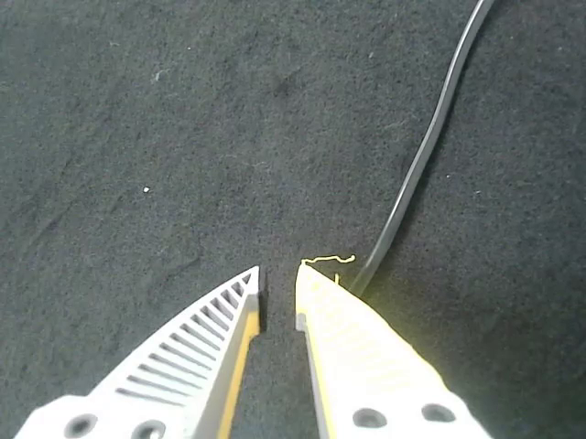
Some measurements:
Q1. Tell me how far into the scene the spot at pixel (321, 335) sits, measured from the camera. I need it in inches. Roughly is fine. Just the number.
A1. 4

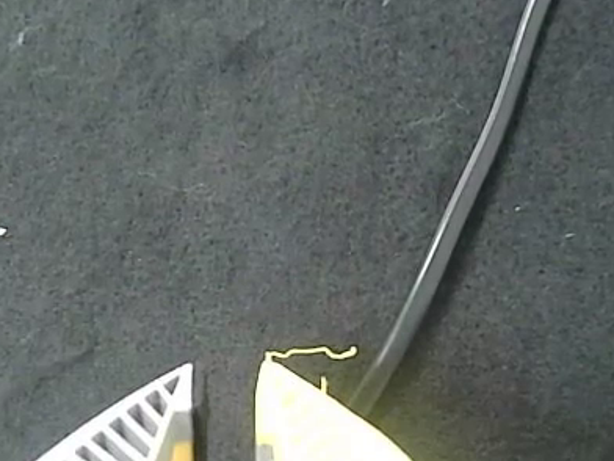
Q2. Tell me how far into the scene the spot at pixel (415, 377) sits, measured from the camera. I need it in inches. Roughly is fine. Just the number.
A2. 6

